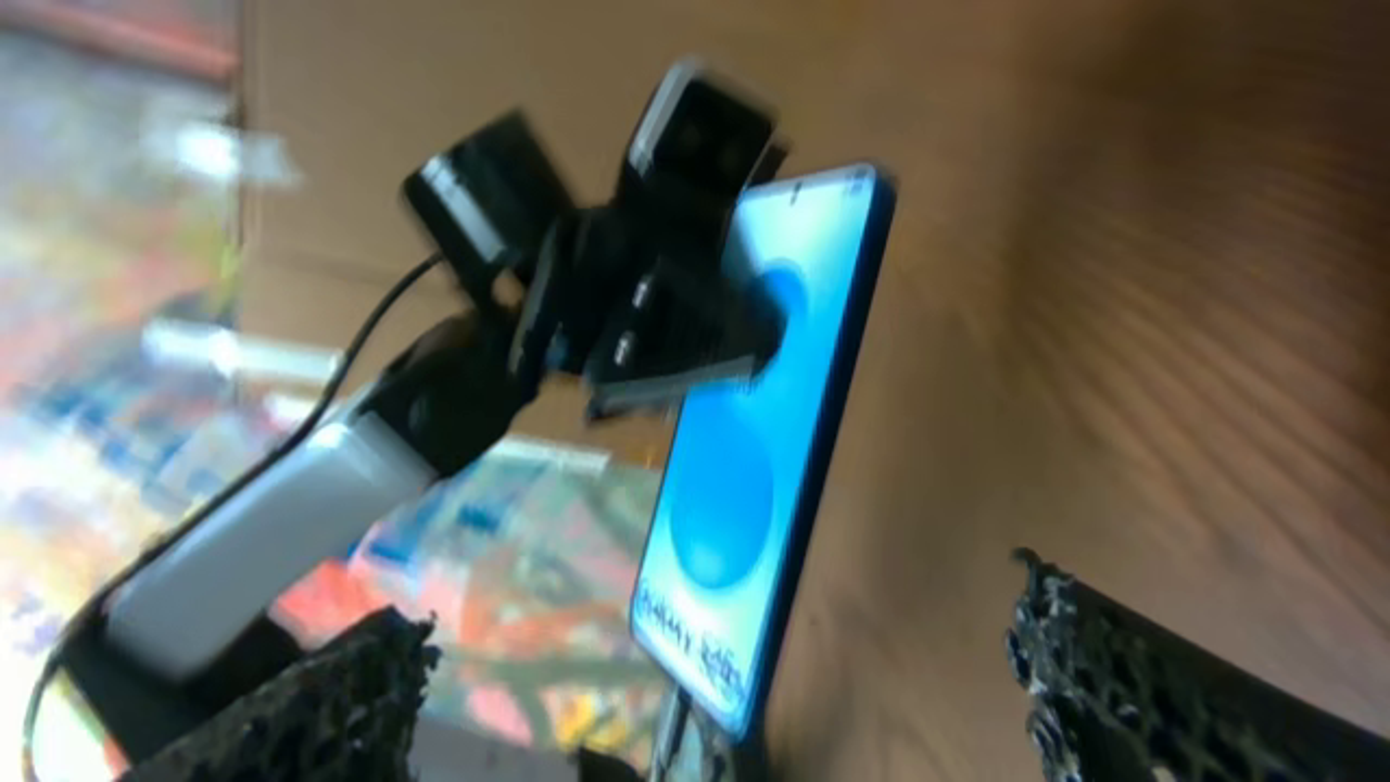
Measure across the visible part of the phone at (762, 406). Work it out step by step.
Real size ≈ 15.4 cm
Opposite edges: (688, 689), (825, 172)
Apparent size = √((825 - 688)² + (689 - 172)²) = 535 px
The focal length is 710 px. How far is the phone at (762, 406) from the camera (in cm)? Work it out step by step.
Distance from the camera = focal length × real size / apparent size = 710 × 15.4 / 535 = 20.4 cm
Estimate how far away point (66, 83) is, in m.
0.733
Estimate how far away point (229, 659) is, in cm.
39.2
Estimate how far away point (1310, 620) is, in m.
0.221
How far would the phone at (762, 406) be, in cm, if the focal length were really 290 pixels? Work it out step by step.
Distance from the camera = focal length × real size / apparent size = 290 × 15.4 / 535 = 8.3 cm
